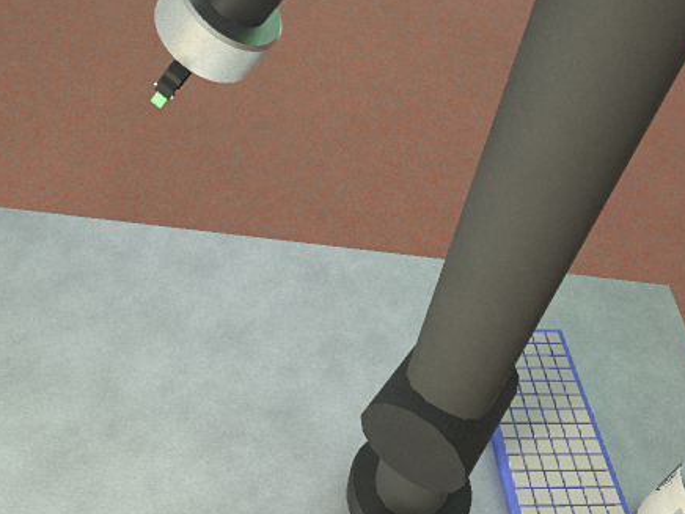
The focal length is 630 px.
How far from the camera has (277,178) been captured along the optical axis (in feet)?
7.220

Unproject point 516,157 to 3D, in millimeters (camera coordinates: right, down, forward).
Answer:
(89, -51, 320)

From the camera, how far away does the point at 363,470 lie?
2.146ft

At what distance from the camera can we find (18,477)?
0.652 meters

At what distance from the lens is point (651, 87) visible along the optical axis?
10.90 inches

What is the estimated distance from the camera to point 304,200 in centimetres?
213.2

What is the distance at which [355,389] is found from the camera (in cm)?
76.2

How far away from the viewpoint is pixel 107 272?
0.852m

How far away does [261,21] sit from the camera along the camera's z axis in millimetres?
428

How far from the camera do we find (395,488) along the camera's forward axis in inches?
23.50

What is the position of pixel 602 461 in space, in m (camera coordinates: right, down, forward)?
(0.291, 0.228, 0.707)

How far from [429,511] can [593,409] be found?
0.912 ft

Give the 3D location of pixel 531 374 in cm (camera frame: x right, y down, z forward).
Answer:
(23.5, 14.5, 78.0)
